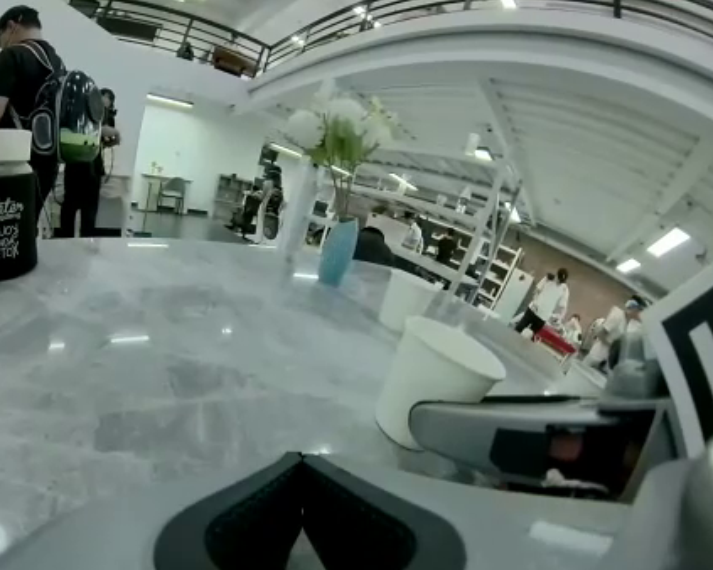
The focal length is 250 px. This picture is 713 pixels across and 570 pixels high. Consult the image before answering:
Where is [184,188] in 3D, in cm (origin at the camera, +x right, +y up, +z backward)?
(-314.1, 197.6, -409.5)

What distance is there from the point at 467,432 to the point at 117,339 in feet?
0.786

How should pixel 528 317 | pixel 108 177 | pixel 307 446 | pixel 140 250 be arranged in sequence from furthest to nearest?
pixel 528 317
pixel 108 177
pixel 140 250
pixel 307 446

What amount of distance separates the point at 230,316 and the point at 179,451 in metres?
0.161

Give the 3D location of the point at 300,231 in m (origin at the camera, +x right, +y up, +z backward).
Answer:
(-0.673, 0.672, -3.125)

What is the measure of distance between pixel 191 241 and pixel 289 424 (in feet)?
1.441

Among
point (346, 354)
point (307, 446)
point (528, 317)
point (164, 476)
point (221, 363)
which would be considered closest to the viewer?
point (164, 476)

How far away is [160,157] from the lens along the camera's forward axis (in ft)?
12.044

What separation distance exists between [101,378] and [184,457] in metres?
0.081

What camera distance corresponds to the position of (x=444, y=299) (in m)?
0.780

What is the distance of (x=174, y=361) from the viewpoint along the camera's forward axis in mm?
146

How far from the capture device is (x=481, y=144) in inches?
138.28

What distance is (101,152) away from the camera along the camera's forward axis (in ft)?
4.984

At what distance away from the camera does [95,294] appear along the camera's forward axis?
0.172m

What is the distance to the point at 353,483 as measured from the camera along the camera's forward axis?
0.070m

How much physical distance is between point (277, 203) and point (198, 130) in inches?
92.47

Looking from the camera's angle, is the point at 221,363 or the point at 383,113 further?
the point at 383,113

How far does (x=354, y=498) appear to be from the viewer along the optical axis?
62 mm

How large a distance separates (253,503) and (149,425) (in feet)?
0.293

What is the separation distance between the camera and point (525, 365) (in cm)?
47.4

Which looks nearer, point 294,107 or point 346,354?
point 346,354

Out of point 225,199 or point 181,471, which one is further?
point 225,199

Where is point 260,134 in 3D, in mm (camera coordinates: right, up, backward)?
(-1744, 3032, -4524)
